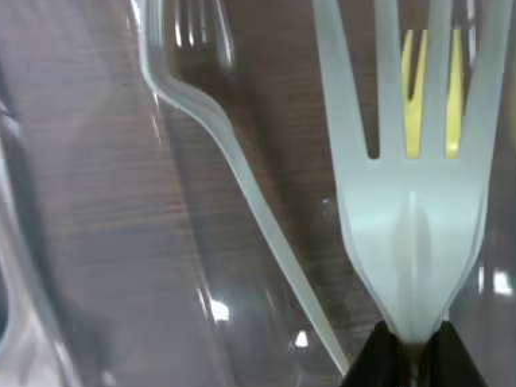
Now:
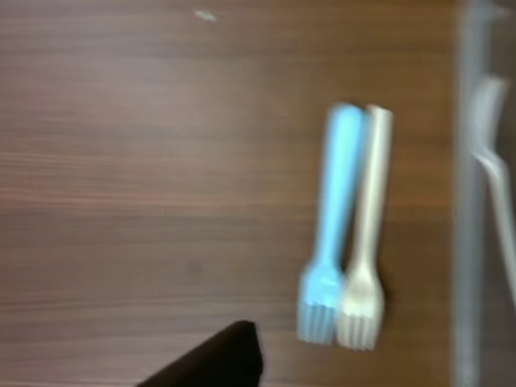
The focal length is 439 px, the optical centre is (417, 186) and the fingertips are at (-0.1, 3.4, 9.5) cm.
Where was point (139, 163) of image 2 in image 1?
out of view
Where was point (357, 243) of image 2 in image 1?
[4, 279]
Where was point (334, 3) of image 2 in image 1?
out of view
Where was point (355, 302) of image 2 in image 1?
[14, 383]
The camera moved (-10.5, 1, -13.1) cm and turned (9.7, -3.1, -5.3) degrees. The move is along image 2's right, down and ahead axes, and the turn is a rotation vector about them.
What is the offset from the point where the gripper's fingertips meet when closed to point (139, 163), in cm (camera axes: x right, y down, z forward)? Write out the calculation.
Match in image 1: out of view, so can't triangulate
Depth by eye ≈ 28.3 cm
Right of the camera ≈ -18.1 cm
Down from the camera ≈ -1.5 cm
From the fingertips = (right, down, depth) - fingertips = (-18.1, -1.5, 28.3) - (-0.1, 3.4, 9.5) = (-18.0, -4.9, 18.8) cm
Between the fingers? no
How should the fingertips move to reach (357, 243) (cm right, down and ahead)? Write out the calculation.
Match in image 1: (4, 279)
Lens distortion: small
With the camera's turn undone = (4, 279) rotated by (-9.7, 3.1, 5.3) degrees = (20, 315)
Disparity in x = 20 - 357 = -337 px
Pixels from centre = 20 - 417 = -397 px
Depth = (focal length × move right - pixels from centre × move ahead) / disparity = (439 × (-10.5) - (-397) × (-13.1)) / (-337) = (-4609.5 - 5200.7) / (-337) = -9810.2 / (-337) = 29.1 cm
Right of the camera = (x - centre x) × depth / focal length = (357 - 417) × 29.1 / 439 = -4.0 cm
Down from the camera = (y - centre y) × depth / focal length = (243 - 186) × 29.1 / 439 = 3.8 cm
From the fingertips = (right, down, depth) - fingertips = (-4.0, 3.8, 29.1) - (-0.1, 3.4, 9.5) = (-3.9, 0.4, 19.6) cm
Between the fingers? no
